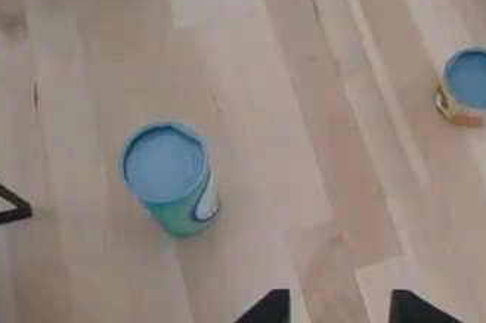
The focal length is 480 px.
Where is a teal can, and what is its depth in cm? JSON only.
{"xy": [166, 164], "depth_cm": 35.2}
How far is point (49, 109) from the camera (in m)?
0.453
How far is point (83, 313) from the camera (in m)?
0.398
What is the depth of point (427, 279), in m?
0.410
